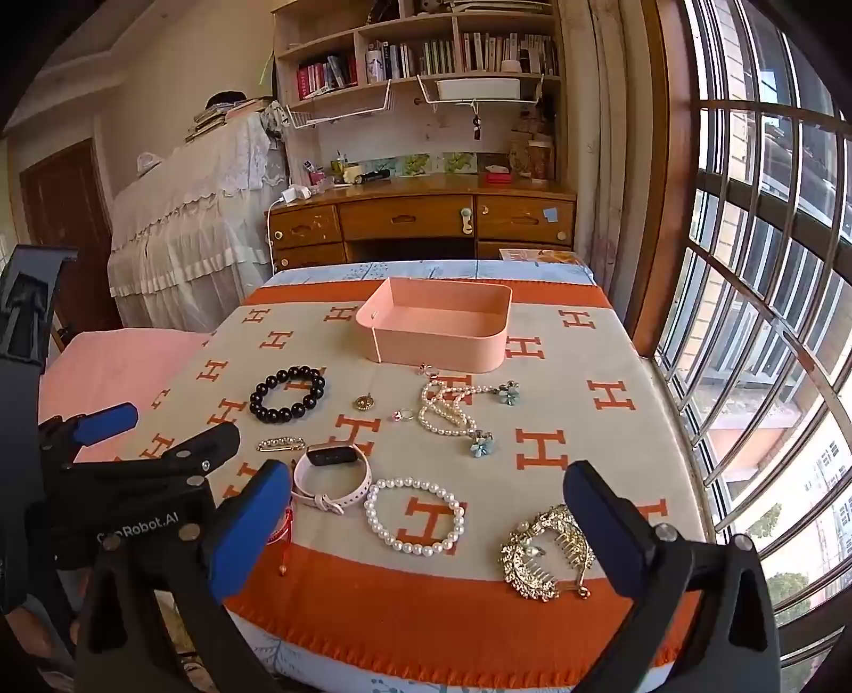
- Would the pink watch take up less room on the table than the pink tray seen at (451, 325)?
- yes
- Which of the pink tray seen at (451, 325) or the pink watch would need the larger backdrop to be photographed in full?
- the pink tray
